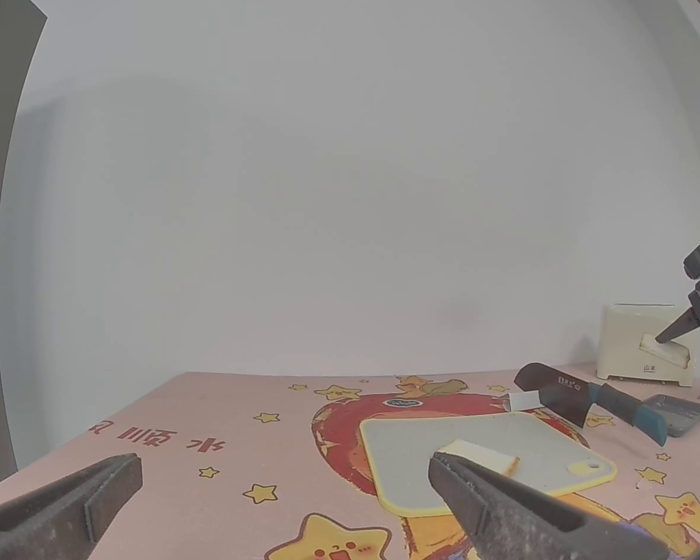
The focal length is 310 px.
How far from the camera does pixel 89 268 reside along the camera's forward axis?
23.14 inches

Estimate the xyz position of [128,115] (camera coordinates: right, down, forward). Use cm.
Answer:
(-54.3, -44.9, 62.8)

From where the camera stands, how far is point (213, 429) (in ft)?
1.136

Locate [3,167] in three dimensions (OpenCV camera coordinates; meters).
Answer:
(-0.705, -0.274, 0.384)

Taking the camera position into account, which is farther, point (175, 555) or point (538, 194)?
point (538, 194)

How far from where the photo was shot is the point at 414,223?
720 millimetres

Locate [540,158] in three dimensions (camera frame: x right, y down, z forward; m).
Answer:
(0.533, -0.334, 0.795)

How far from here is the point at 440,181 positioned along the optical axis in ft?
2.424

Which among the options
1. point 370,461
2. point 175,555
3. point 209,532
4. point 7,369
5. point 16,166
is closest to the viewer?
point 175,555

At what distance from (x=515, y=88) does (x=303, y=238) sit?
2.488 ft

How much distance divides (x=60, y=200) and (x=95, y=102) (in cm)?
29.7

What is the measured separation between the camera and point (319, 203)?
689mm

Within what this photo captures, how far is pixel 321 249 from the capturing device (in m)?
0.683

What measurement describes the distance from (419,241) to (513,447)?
0.484m

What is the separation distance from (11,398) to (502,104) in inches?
63.92

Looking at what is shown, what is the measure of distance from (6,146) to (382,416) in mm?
929

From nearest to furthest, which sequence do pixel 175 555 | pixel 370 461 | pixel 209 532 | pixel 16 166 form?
1. pixel 175 555
2. pixel 209 532
3. pixel 370 461
4. pixel 16 166

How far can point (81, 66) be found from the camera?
60.9cm

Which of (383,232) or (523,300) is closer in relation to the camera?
(383,232)

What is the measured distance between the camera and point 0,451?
0.319m

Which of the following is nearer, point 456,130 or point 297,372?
point 297,372

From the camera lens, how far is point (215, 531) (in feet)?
0.549

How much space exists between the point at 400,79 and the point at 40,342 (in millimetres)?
1169
